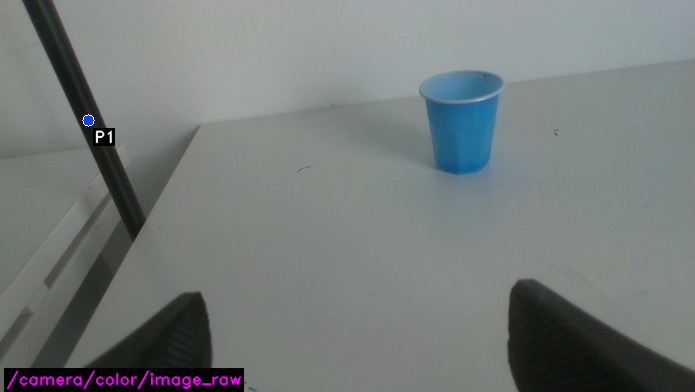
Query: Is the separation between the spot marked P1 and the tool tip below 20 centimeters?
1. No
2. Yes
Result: 1
